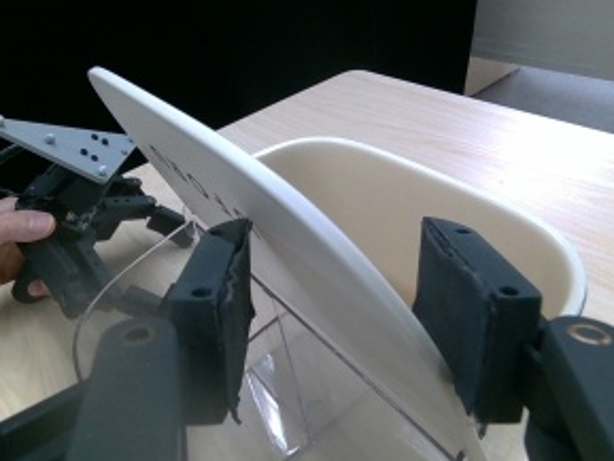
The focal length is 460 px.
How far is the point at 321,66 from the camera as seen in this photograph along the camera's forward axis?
1185 mm

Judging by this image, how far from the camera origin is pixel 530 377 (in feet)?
0.235

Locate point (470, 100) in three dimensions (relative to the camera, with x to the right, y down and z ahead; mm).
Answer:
(199, -158, 565)

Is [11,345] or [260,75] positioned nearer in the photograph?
[11,345]

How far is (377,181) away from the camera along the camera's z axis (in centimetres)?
22.4

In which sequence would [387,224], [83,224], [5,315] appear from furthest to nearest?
[5,315] → [83,224] → [387,224]

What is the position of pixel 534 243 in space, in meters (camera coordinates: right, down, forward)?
(0.080, 0.004, 0.165)

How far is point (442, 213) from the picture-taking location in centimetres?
20.0

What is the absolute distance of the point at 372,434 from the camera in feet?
0.841

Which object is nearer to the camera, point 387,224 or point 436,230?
point 436,230

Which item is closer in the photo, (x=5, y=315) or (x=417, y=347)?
(x=417, y=347)

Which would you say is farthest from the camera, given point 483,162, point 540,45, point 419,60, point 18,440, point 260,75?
point 540,45

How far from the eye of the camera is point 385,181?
220mm

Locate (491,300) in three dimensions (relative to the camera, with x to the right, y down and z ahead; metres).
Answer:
(0.029, 0.011, 0.072)

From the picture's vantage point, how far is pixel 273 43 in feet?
3.485

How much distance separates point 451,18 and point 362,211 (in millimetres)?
1475

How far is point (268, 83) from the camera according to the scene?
1.099 metres

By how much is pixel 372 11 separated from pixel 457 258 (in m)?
1.299

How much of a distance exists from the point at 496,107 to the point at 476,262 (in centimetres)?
52.0

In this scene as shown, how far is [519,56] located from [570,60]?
0.190 meters

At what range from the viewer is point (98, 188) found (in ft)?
1.022

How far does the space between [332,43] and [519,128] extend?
794mm

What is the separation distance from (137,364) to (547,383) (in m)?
0.058
